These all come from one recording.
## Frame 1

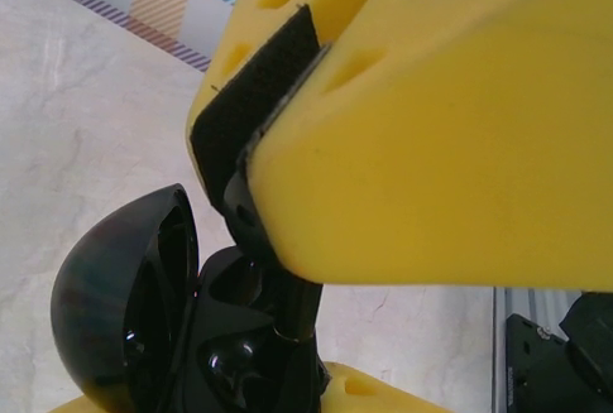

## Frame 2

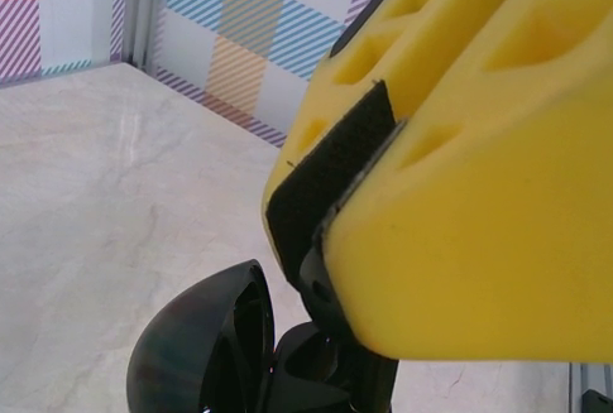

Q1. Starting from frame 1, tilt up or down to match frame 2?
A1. Up.

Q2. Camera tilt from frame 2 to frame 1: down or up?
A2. Down.

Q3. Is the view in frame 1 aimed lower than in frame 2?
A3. Yes.

